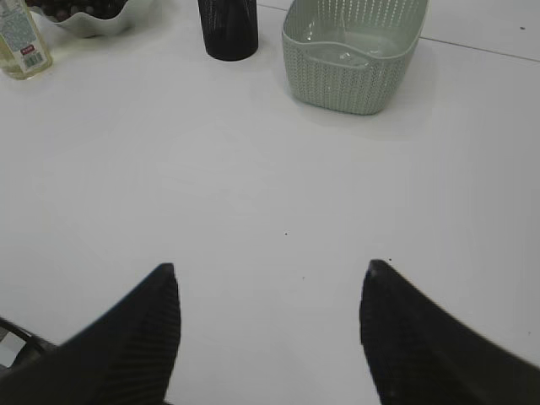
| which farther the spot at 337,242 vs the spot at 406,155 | spot at 406,155 |
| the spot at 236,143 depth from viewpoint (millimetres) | 491 |
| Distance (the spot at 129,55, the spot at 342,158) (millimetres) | 358 |
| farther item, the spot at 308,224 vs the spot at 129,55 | spot at 129,55 |
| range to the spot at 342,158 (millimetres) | 472 |
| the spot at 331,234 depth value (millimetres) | 407 |
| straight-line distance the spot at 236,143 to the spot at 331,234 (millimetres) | 164 |
